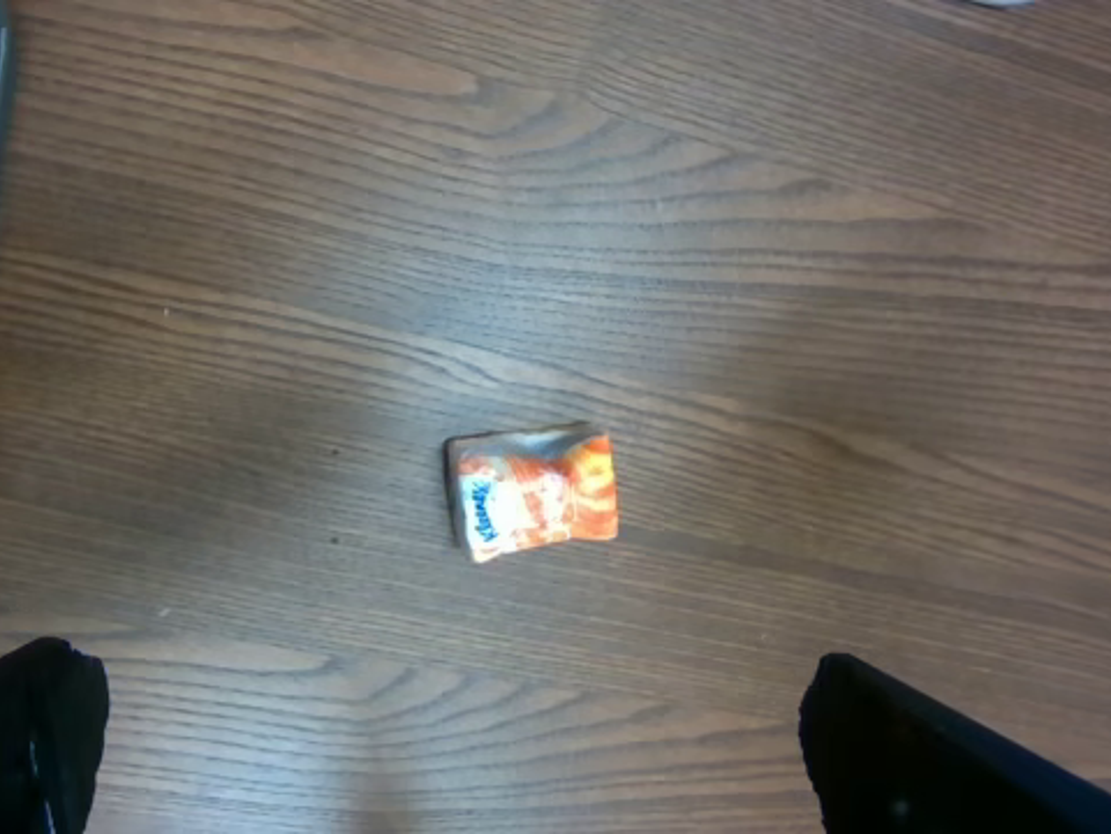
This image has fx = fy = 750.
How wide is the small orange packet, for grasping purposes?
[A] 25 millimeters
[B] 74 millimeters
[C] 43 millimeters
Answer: [B]
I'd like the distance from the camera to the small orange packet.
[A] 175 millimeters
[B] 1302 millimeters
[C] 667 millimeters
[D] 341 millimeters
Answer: [D]
